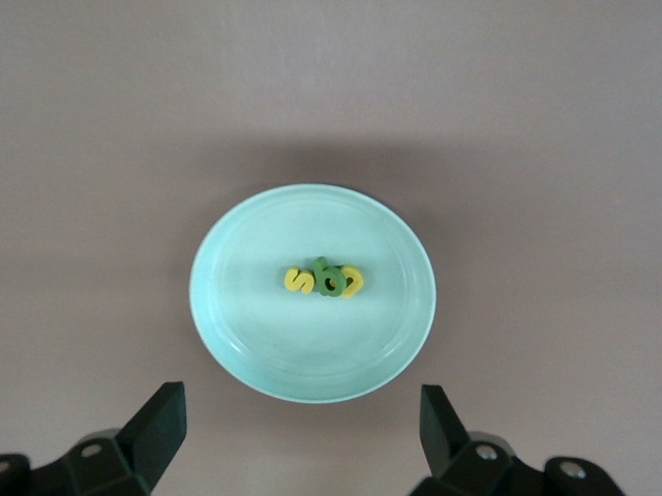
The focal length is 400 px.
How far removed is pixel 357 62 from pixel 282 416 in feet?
1.072

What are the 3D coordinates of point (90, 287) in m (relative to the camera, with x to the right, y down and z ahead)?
(-0.215, 0.034, 0.351)

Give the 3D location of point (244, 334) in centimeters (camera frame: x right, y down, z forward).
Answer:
(-7.9, 7.5, 35.5)

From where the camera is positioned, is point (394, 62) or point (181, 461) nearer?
point (394, 62)

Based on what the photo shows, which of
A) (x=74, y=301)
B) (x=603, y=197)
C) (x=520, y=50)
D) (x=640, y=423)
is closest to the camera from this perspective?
(x=520, y=50)

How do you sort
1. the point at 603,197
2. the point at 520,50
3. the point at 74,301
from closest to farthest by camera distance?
the point at 520,50 < the point at 603,197 < the point at 74,301

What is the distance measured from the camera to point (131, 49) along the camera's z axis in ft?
0.938

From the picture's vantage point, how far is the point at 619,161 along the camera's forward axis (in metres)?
0.308

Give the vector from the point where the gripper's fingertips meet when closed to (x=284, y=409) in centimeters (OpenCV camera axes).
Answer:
(-3.7, 9.8, 22.8)

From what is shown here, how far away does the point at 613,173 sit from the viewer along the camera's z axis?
31.1 centimetres

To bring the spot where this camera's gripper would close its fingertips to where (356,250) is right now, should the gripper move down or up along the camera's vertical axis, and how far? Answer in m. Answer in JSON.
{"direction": "up", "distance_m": 0.059}

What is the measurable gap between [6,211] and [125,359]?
16.1 cm

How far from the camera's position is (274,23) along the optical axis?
0.279m

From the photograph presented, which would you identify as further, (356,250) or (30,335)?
(30,335)

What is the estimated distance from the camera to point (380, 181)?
0.316 metres

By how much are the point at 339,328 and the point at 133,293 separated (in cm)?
18.5

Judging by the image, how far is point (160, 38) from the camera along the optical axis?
0.283m

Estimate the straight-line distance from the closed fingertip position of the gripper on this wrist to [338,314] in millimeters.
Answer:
187

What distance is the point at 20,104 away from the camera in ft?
0.983

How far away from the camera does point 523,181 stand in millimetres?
314

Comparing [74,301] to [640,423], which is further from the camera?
[640,423]

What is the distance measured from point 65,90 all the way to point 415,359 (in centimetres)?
36.1

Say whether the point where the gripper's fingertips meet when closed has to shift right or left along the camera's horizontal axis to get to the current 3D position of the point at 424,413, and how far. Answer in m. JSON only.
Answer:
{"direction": "right", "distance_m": 0.043}

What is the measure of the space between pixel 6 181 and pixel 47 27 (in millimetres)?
125

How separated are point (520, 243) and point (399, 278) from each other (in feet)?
0.344

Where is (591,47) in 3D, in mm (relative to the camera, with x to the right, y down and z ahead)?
(183, -144, 282)

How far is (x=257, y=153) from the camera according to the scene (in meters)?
0.310
